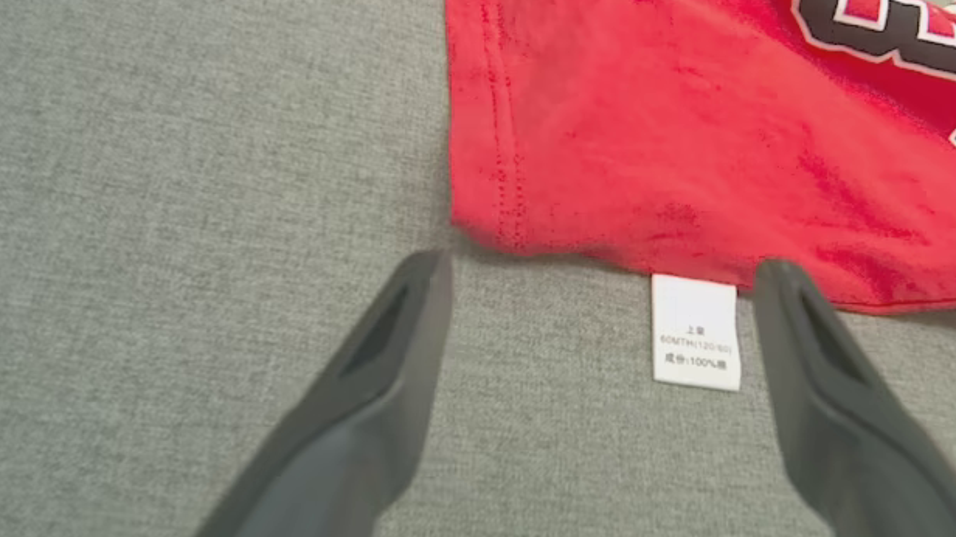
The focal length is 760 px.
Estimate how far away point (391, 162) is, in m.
0.20
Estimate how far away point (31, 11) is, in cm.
19.1
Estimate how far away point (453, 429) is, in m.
0.17
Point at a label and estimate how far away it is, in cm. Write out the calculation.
Location: (696, 331)
Edges: (696, 280), (696, 387)
Span in pixels = 387 − 280 = 107 px
Physical span ≈ 3.0 cm
Distance = focal length × physical span ÷ span in pixels = 760 × 3.0 ÷ 107 = 21.3 cm
